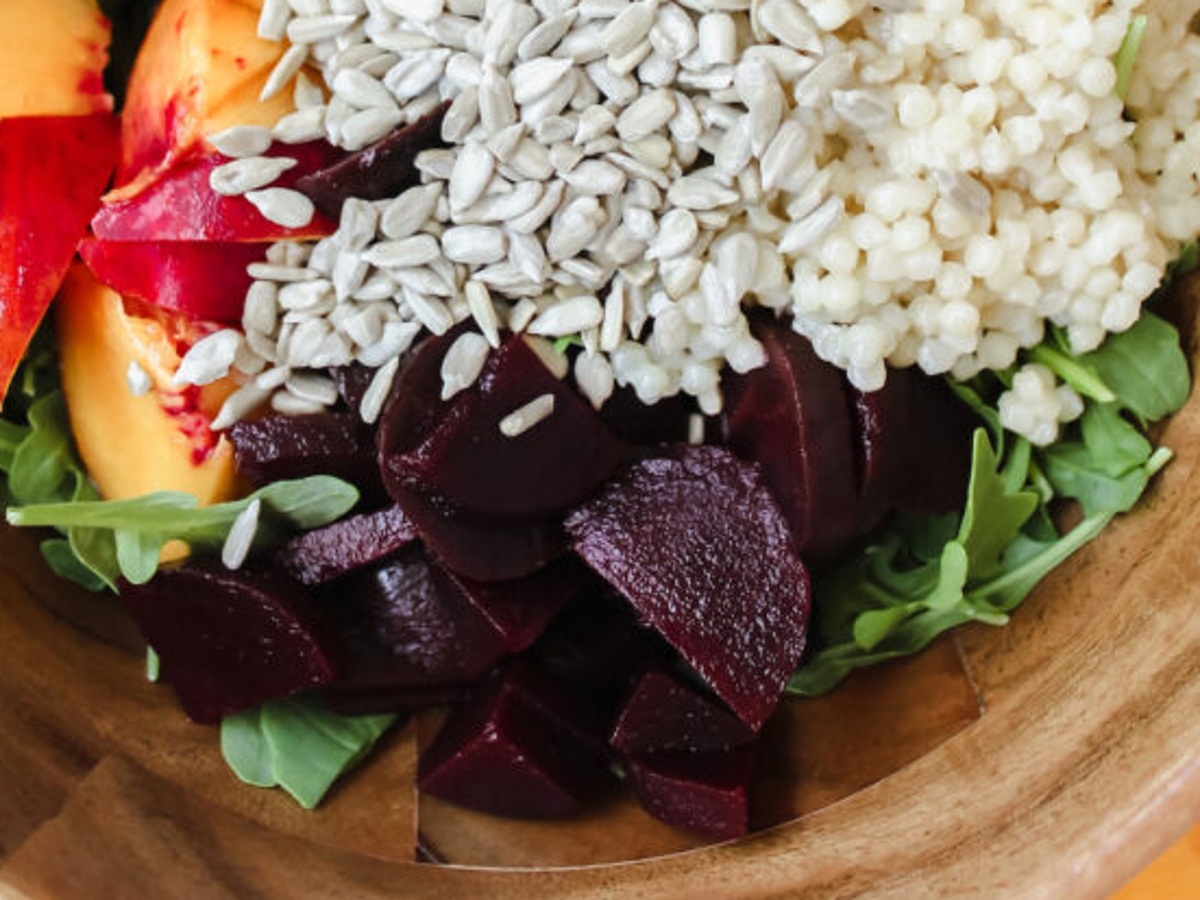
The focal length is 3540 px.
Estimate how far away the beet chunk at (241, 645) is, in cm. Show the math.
Endpoints: (188, 565), (255, 709)
True size ≈ 2.6 cm
Apparent size = √((255 - 188)² + (709 - 565)²) = 159 px
Depth = focal length × true size / apparent size = 3540 × 2.6 / 159 = 57.9 cm
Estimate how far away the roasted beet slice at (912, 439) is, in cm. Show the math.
Endpoints: (912, 368), (912, 517)
True size ≈ 2.5 cm
Apparent size = 517 - 368 = 149 px
Depth = focal length × true size / apparent size = 3540 × 2.5 / 149 = 59.4 cm
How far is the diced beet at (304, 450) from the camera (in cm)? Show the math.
Endpoints: (232, 444), (375, 451)
True size ≈ 2.4 cm
Apparent size = √((375 - 232)² + (451 - 444)²) = 143 px
Depth = focal length × true size / apparent size = 3540 × 2.4 / 143 = 59.4 cm
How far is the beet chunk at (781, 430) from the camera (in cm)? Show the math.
Endpoints: (735, 376), (845, 545)
True size ≈ 3.3 cm
Apparent size = √((845 - 735)² + (545 - 376)²) = 202 px
Depth = focal length × true size / apparent size = 3540 × 3.3 / 202 = 57.8 cm
